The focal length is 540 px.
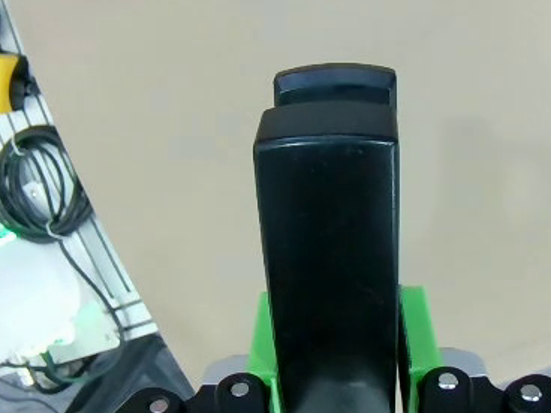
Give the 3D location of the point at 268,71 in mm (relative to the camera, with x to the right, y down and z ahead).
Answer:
(-6, -104, 411)

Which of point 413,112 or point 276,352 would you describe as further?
point 413,112

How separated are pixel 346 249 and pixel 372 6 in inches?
12.28

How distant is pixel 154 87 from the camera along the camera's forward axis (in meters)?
0.44

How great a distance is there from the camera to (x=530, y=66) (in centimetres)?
35.3

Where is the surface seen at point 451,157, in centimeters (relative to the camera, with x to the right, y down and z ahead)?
(13.1, -3.6, 39.0)

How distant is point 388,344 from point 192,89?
0.35 m

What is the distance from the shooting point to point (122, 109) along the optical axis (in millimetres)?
458

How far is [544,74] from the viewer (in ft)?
1.16

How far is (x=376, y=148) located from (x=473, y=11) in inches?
12.18

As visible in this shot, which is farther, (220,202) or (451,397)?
(220,202)

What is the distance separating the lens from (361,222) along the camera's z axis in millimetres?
106

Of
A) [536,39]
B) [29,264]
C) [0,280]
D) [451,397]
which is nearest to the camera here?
[451,397]

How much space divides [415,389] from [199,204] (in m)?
0.36

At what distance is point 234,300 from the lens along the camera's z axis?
48.1 cm

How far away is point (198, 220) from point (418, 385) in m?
0.37

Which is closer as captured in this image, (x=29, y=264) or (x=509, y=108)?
(x=509, y=108)

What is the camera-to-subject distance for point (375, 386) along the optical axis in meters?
0.12

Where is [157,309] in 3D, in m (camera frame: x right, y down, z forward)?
(-0.113, 0.098, 0.508)

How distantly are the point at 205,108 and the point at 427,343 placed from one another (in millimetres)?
344

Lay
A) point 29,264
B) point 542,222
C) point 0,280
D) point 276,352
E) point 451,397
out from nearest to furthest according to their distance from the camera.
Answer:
point 451,397, point 276,352, point 542,222, point 0,280, point 29,264

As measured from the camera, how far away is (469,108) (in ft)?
1.23

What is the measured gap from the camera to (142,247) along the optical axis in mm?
492
